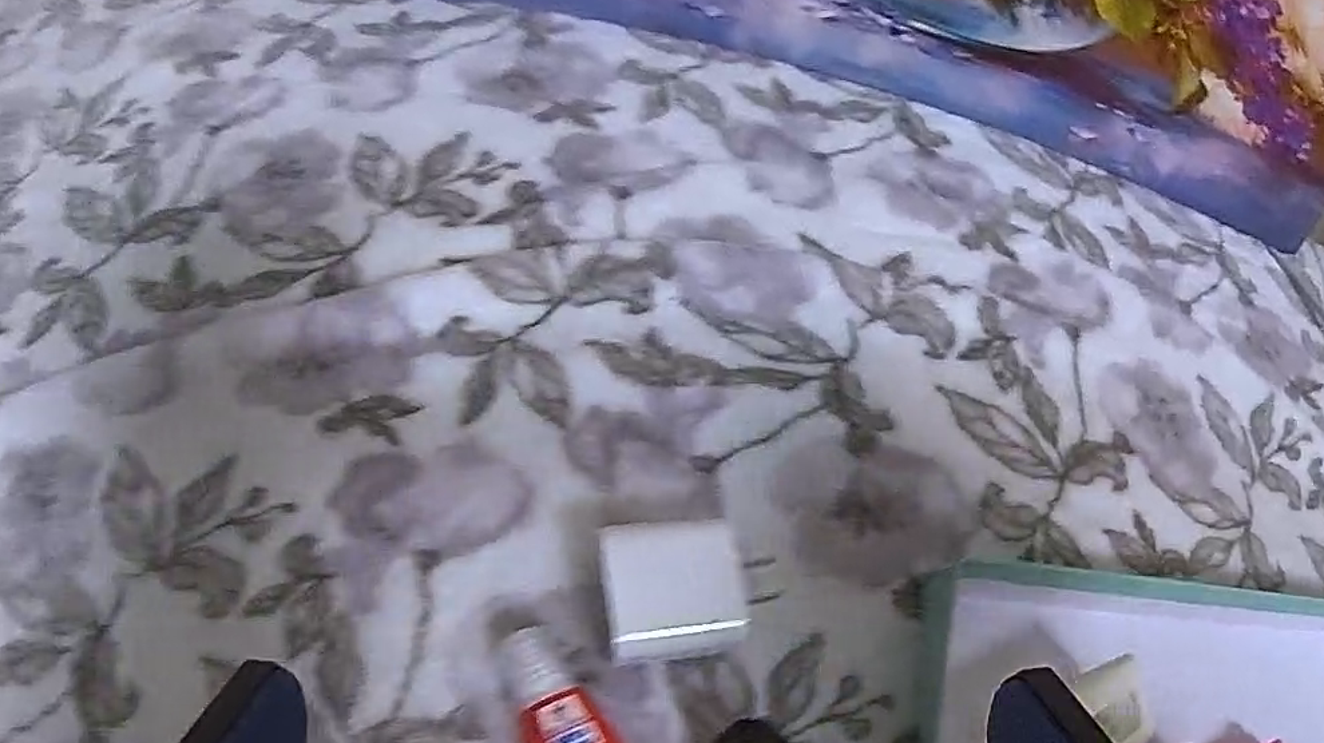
What's the range from the camera to the white charger at pixel (674, 580)? Tell me briefly. -> That's 24.6 centimeters.
Is the breadth of the white charger at pixel (674, 580) smaller than 2.1 centimeters? -> no
What depth does the camera see the flowered blanket at pixel (154, 326) at? Tell me briefly. -> The camera is 29.8 centimeters from the flowered blanket at pixel (154, 326).
How far from the white charger at pixel (674, 580) is the flowered blanket at pixel (154, 326)? Tell me briefly. -> Just about 23.6 centimeters.
